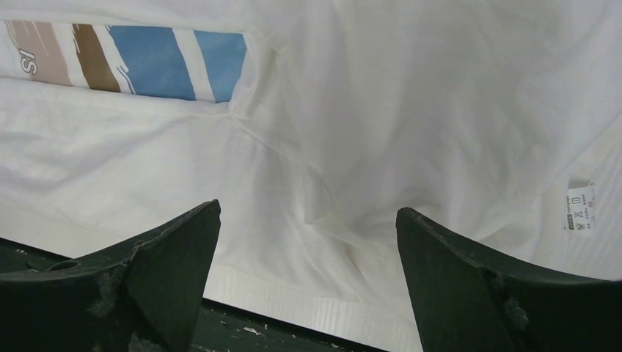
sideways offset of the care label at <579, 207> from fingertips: Right: 14.0 cm
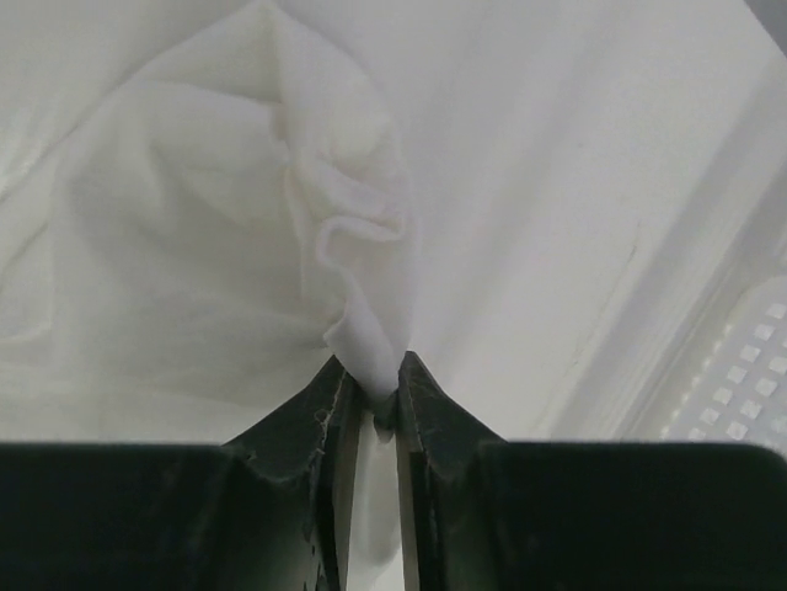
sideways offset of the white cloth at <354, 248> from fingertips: Left: 0.6 cm
